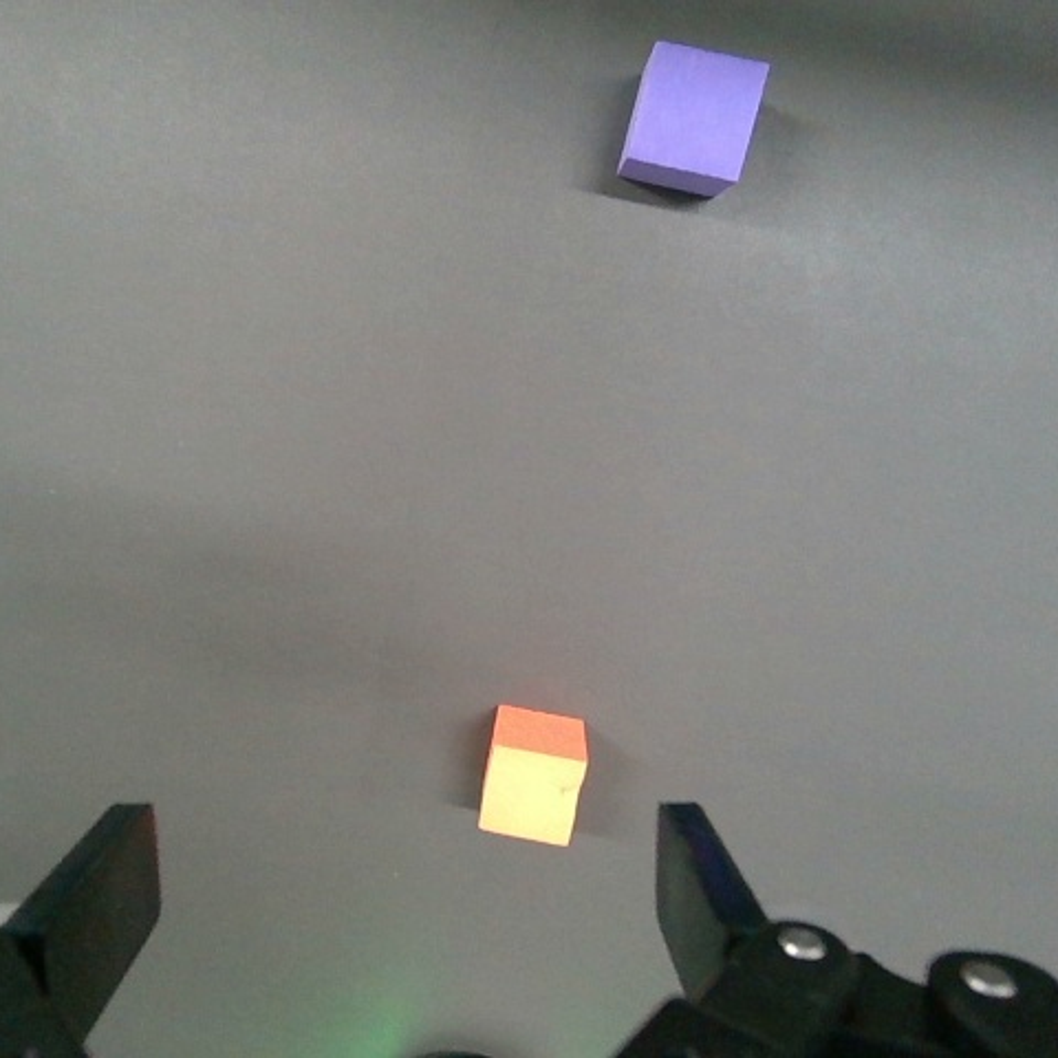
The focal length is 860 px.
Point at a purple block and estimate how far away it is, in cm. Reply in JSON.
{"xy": [697, 120], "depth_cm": 45.0}
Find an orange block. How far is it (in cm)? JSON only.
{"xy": [532, 772], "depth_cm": 54.0}
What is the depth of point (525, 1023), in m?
0.655
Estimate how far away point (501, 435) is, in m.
0.556
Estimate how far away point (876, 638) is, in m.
0.561
